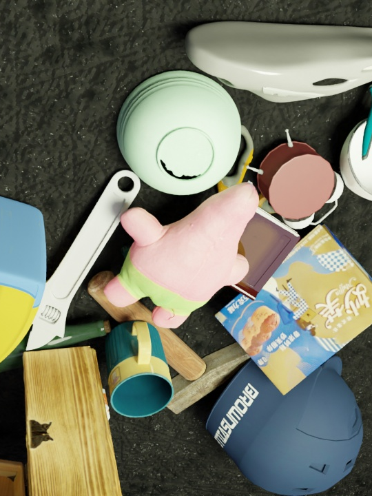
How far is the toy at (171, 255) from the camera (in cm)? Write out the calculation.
Endpoints: (114, 276), (245, 276)
True size ≈ 16.3 cm
Apparent size = 245 - 114 = 131 px
Focal length ≈ 630 px
Depth = focal length * true size / apparent size = 630 * 16.3 / 131 = 78.4 cm
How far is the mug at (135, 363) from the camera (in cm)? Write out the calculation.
Endpoints: (134, 320), (143, 417)
True size ≈ 13.1 cm
Apparent size = sqrt((143 - 134)^2 + (417 - 320)^2) = 97 px
Depth = focal length * true size / apparent size = 630 * 13.1 / 97 = 85.1 cm
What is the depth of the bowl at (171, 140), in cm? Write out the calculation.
Endpoints: (116, 132), (241, 132)
True size ≈ 14.7 cm
Apparent size = 241 - 116 = 125 px
Depth = focal length * true size / apparent size = 630 * 14.7 / 125 = 74.1 cm
